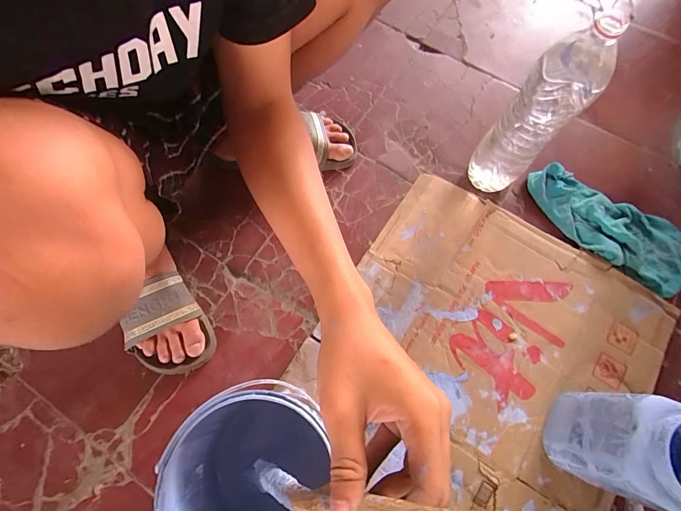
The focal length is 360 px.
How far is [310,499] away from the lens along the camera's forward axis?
0.814ft

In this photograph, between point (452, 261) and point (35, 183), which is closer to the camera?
point (35, 183)

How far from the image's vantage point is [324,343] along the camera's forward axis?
24.0cm

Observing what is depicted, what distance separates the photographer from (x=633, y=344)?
56.8 cm

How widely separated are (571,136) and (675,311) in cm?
38.4

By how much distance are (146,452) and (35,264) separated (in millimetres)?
470

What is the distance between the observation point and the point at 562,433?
47.7 cm

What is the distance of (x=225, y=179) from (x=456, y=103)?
50.2 centimetres

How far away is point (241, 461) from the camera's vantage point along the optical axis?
1.697ft

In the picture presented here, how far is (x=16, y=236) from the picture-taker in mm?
156

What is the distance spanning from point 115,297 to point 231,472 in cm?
42.0

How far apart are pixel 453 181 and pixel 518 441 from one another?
1.485 feet

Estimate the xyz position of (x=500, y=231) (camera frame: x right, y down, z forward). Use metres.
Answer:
(0.285, -0.043, 0.631)

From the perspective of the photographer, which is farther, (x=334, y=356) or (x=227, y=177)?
(x=227, y=177)

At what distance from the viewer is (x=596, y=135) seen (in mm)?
737

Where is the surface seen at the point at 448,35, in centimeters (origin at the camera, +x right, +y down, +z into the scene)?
(25.0, -50.9, 82.9)

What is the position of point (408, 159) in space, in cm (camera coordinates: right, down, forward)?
(13.4, -18.7, 70.0)

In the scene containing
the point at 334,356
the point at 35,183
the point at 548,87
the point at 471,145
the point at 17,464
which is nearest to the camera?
the point at 35,183

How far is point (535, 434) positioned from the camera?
1.734 feet

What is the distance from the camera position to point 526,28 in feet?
2.78

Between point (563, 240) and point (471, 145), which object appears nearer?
point (563, 240)

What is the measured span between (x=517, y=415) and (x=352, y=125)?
23.33 inches

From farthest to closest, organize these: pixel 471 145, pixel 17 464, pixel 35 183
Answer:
pixel 471 145
pixel 17 464
pixel 35 183
